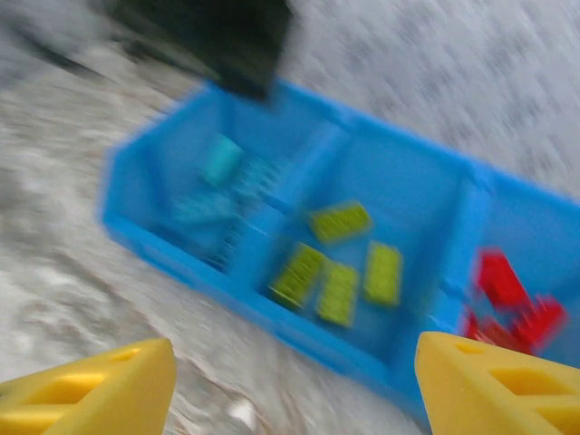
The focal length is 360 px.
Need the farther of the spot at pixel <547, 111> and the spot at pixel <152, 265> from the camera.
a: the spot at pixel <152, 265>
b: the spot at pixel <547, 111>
b
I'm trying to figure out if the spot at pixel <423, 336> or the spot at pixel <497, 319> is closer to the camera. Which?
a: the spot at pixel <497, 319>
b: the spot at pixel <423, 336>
b
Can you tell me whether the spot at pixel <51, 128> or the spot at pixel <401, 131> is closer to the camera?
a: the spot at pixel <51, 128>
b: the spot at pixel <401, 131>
b
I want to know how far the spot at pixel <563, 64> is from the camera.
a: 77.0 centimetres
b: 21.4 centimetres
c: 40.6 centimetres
c
